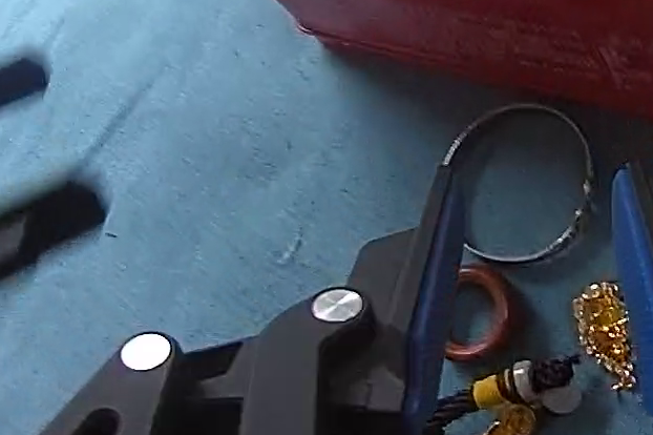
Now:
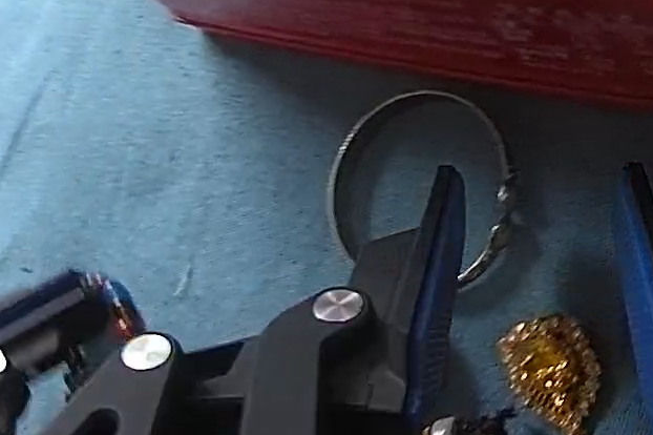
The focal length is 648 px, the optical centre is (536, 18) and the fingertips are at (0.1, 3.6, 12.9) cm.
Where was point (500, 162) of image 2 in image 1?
[586, 163]
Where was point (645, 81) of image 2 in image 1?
out of view
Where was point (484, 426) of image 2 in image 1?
[555, 367]
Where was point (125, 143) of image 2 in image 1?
[239, 131]
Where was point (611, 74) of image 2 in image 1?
out of view
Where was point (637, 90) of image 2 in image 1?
out of view
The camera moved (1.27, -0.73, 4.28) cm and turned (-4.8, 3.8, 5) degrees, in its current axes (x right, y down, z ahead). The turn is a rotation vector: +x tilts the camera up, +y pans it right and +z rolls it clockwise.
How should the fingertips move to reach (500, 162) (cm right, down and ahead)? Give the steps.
In image 1: (586, 163)
Lens distortion: small
Without the rotation = (586, 163) rotated by (4.8, -3.8, -5) degrees = (552, 104)
Shift in y = 104 − 162 = -58 px
Pixels from centre = 104 − 18 = 86 px
Depth = (focal length × move down − pixels from centre × move ahead) ÷ shift = (648 × (-0.73) − 86 × 4.28) ÷ (-58) = (-473.04 − 368.08) ÷ (-58) = -841.12 ÷ (-58) = 14.5 cm
Right of the camera = (x − centre x) × depth ÷ focal length = (500 − 536) × 14.5 ÷ 648 = -0.8 cm
Down from the camera = (y − centre y) × depth ÷ focal length = (162 − 18) × 14.5 ÷ 648 = 3.2 cm
From the fingertips = (right, down, depth) − fingertips = (-0.8, 3.2, 14.5) − (0.1, 3.6, 12.9) = (-0.9, -0.4, 1.6) cm
Would closing now pinch that exact spot? no
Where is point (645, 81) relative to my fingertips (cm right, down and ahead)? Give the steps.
In image 1: out of view, so can't triangulate
Depth ≈ 12.1 cm
Right of the camera = (x − centre x) × depth ÷ focal length = (645 − 536) × 12.1 ÷ 648 = 2.0 cm
Down from the camera = (y − centre y) × depth ÷ focal length = (81 − 18) × 12.1 ÷ 648 = 1.2 cm
From the fingertips = (right, down, depth) − fingertips = (2.0, 1.2, 12.1) − (0.1, 3.6, 12.9) = (1.9, -2.4, -0.8) cm
Would closing now pinch that exact spot? no
